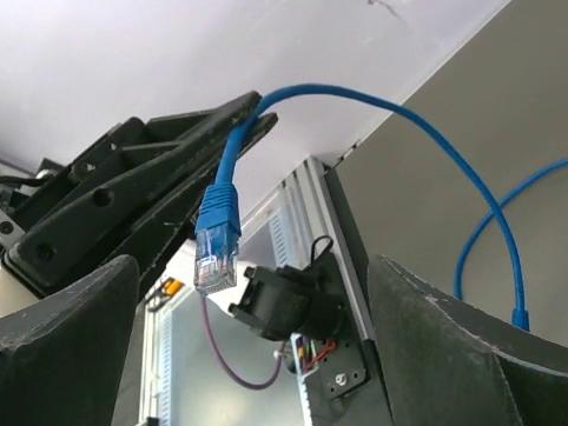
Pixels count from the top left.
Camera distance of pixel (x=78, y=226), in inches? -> 7.7
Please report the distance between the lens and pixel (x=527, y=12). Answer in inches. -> 22.4
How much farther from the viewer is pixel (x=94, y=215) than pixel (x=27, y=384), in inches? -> 4.9
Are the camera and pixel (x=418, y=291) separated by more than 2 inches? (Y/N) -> Y
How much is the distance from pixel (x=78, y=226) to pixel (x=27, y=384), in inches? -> 5.2
